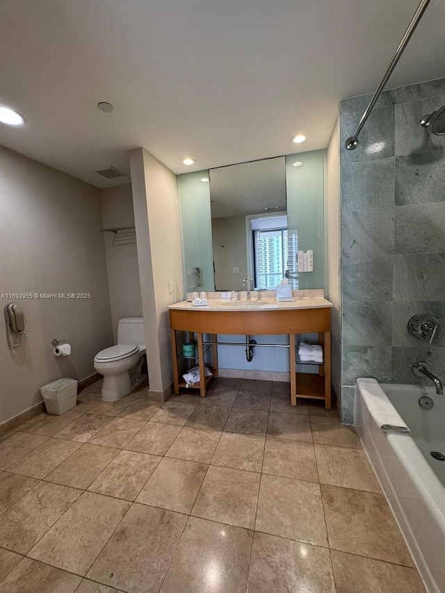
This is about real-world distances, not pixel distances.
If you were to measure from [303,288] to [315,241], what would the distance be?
0.48 metres

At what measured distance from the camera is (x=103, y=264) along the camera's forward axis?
2.82 metres

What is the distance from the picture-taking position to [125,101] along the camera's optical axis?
55.9 inches

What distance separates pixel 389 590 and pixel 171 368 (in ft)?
6.33

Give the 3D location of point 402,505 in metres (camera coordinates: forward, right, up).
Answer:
(1.00, 0.79, -0.92)

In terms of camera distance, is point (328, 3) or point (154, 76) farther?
point (154, 76)

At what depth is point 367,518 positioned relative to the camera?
42.4 inches

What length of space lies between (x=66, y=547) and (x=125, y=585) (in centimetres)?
36

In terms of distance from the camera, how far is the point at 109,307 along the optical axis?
9.56ft

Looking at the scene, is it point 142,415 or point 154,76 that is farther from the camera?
point 142,415

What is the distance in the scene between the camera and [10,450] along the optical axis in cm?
164

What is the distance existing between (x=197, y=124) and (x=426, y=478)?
2.32 metres

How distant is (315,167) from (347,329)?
1569mm

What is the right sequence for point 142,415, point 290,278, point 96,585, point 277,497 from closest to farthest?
point 96,585 → point 277,497 → point 142,415 → point 290,278

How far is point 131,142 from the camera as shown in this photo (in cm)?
186

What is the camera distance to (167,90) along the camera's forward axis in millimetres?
1356

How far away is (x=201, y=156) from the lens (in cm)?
215

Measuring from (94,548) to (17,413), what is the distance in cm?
146

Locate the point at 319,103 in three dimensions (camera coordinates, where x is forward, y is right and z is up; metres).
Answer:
(1.53, 0.65, 1.30)

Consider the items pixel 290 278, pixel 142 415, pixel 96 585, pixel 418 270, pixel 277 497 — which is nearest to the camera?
pixel 96 585

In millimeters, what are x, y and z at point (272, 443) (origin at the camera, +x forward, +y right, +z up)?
(1592, 347, -1024)

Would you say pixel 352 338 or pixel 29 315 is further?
pixel 29 315

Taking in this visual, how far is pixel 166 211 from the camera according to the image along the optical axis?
2303mm
